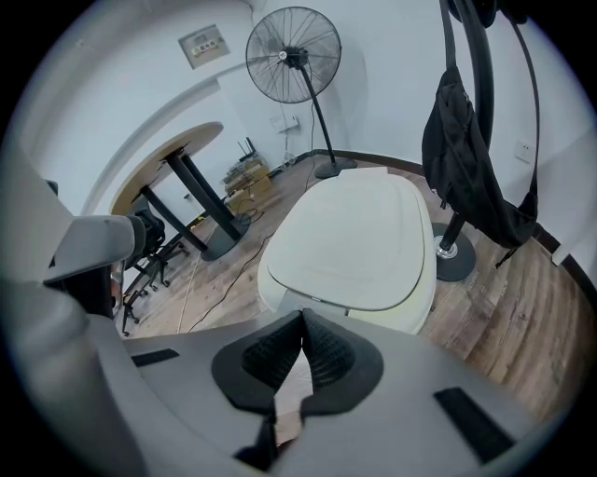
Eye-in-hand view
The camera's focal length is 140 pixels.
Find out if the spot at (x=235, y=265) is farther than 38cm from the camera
yes
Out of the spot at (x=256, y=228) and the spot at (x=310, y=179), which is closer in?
spot at (x=256, y=228)
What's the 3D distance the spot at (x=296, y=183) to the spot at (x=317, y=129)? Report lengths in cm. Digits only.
86
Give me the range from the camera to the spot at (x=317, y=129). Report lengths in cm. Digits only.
151
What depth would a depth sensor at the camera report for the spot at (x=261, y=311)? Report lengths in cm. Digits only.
60
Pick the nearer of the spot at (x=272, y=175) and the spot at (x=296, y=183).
spot at (x=296, y=183)
